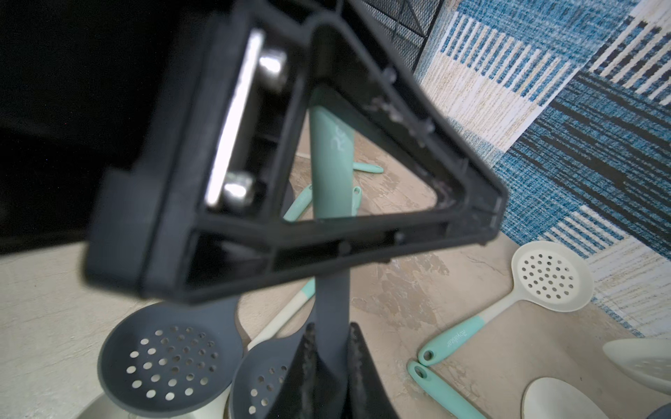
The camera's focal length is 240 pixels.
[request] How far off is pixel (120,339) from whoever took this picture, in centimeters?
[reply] 18.6
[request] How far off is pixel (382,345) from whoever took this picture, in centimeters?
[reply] 27.7
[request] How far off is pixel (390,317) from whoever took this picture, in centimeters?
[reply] 30.1
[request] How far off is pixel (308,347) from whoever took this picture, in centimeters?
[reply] 8.1
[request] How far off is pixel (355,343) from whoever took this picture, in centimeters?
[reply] 8.2
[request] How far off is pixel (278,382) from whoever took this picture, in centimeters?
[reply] 21.7
